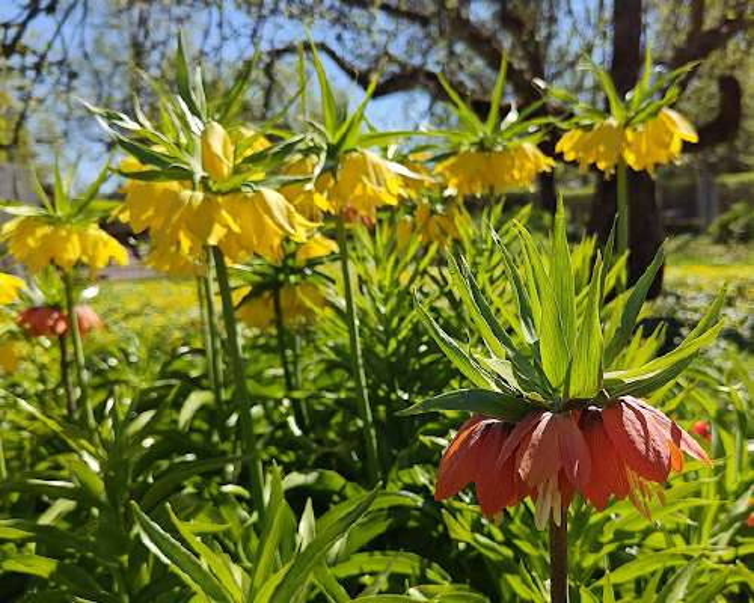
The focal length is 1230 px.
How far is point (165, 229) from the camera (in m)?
1.003
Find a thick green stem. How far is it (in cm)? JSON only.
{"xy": [358, 364], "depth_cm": 119.8}
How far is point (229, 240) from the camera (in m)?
1.029
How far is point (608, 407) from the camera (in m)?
0.672
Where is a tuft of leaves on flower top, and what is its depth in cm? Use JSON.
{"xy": [557, 335], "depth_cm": 67.5}
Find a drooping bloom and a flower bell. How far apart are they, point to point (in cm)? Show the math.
Drooping bloom: pixel (567, 457), depth ≈ 64.2 cm
Flower bell: pixel (217, 151), depth ≈ 99.6 cm
Offset across the image ≈ 30.5 cm
Depth offset = 99.6 − 64.2 = 35.4 cm
Distance = √(offset across the image² + depth offset²) = √(30.5² + 35.4²) = 46.7 cm
